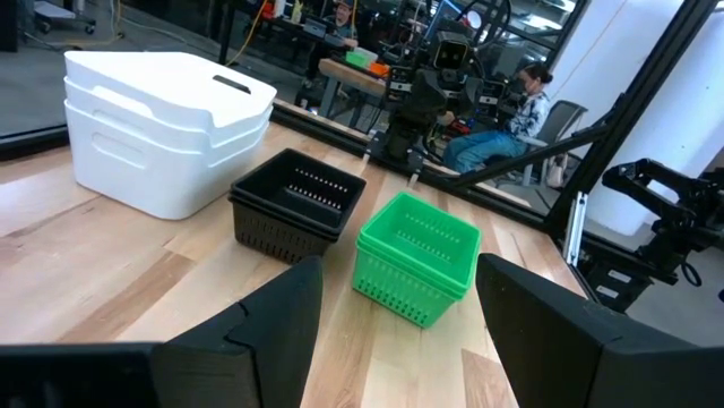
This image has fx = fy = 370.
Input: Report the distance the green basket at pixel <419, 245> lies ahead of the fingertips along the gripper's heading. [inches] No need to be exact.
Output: 14 inches
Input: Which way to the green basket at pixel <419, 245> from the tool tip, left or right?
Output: right
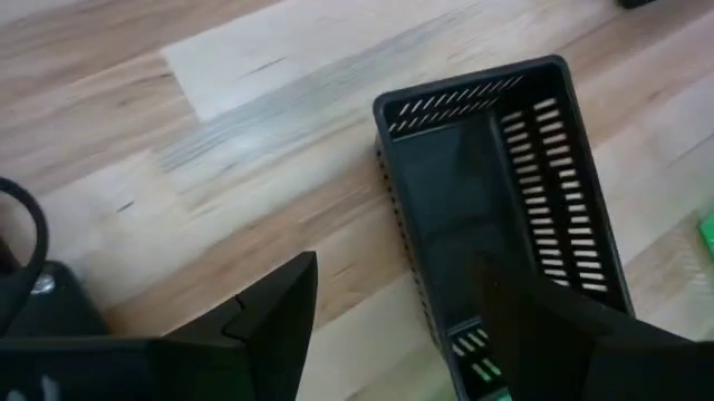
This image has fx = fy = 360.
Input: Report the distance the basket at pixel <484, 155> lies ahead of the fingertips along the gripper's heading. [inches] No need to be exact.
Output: 6 inches
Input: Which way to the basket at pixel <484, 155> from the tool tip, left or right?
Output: right
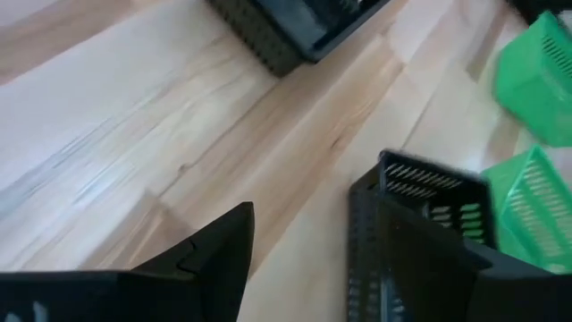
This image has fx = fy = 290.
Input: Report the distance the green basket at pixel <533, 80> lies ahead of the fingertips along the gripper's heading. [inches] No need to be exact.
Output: 10 inches
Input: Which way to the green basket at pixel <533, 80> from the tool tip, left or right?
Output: right
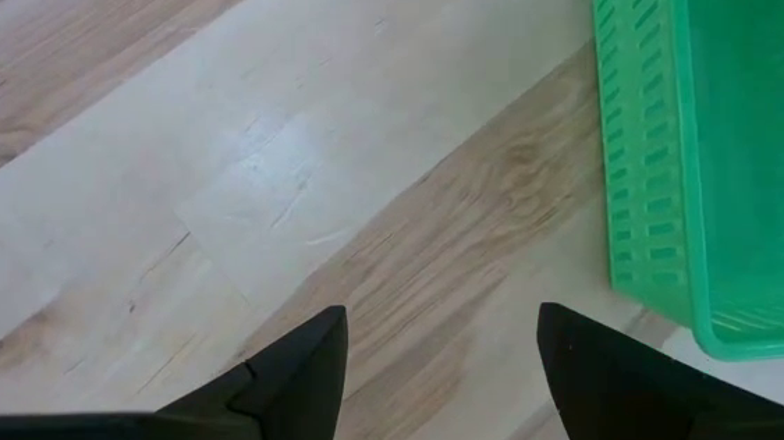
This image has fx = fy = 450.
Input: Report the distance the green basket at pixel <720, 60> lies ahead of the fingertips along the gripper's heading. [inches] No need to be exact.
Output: 4 inches
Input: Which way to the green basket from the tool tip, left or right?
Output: right
